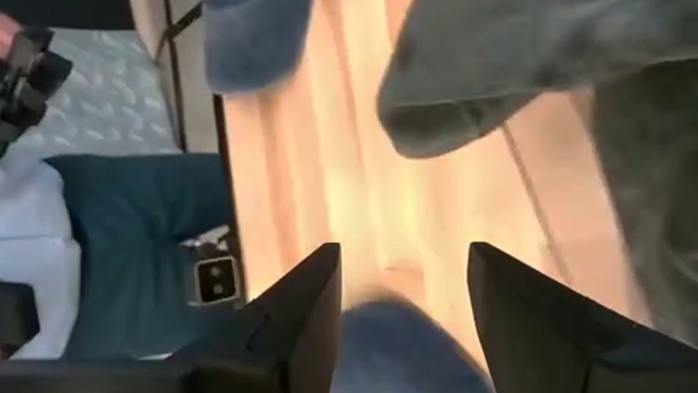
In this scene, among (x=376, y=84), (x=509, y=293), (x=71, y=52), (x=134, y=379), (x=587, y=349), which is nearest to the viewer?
(x=134, y=379)

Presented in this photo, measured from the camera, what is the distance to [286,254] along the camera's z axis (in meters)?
0.44

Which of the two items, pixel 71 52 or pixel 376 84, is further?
pixel 71 52

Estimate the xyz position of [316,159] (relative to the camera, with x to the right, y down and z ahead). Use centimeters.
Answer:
(-2.8, -3.2, 40.0)

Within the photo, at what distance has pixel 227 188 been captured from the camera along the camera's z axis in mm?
501

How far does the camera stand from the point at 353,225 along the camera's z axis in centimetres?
37.4

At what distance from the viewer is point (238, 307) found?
48.2 centimetres

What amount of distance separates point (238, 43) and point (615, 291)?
1.106 feet

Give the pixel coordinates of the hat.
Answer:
[257,25]

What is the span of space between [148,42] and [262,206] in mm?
2126

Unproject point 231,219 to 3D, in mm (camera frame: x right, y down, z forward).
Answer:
(-126, 25, 500)

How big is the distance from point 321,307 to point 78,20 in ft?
7.62

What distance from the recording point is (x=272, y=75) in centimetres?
40.3

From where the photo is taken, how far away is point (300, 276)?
0.09 m

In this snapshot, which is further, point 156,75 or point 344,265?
point 156,75

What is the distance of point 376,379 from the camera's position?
317 mm

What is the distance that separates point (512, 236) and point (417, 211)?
0.241 ft

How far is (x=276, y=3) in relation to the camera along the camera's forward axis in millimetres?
379
